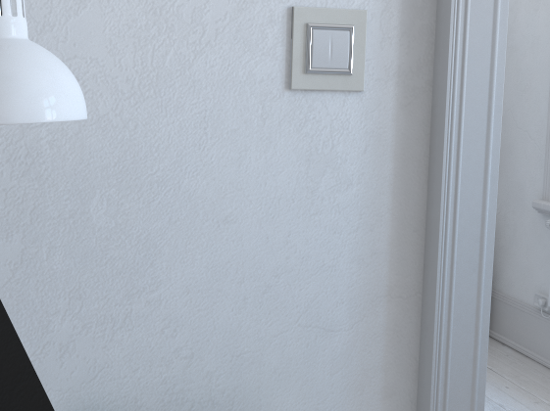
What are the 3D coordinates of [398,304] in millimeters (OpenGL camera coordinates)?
(206, -166, -1469)

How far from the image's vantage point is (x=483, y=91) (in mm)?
1408

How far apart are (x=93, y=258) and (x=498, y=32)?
732mm

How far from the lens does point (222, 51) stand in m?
1.33

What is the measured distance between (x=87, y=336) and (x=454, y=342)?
597 mm

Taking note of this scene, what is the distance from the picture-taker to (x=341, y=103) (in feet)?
4.57

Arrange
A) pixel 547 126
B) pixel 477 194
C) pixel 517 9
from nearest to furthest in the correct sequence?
pixel 477 194 < pixel 547 126 < pixel 517 9

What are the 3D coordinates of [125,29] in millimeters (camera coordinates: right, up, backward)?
(-223, 263, -1285)

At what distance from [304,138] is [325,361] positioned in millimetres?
372

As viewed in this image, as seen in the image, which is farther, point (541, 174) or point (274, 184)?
point (541, 174)

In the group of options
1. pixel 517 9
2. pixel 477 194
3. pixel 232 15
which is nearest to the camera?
pixel 232 15

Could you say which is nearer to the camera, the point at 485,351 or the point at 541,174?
the point at 485,351

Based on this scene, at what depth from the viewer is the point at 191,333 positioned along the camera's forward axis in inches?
54.2

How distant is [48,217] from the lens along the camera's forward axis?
129 centimetres

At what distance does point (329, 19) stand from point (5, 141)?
20.9 inches

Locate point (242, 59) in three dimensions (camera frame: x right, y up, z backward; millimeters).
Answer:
(-50, 227, -1340)

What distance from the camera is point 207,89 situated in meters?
1.33

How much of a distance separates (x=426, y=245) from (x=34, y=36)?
28.0 inches

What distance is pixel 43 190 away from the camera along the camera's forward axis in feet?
4.21

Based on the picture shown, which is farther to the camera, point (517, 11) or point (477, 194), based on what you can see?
point (517, 11)

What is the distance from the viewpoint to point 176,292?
1361 millimetres

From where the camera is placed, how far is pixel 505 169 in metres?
4.37

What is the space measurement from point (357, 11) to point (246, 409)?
0.66 meters
